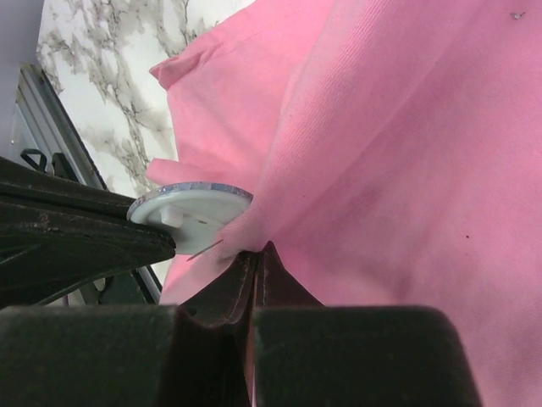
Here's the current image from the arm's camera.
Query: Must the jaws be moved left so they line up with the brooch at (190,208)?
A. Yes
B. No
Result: A.
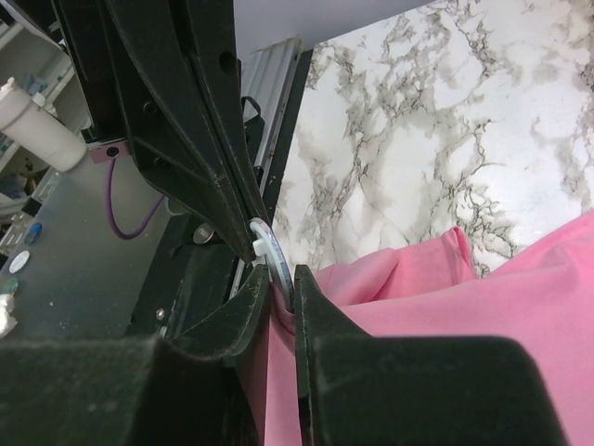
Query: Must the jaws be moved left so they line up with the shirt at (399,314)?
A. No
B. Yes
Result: A.
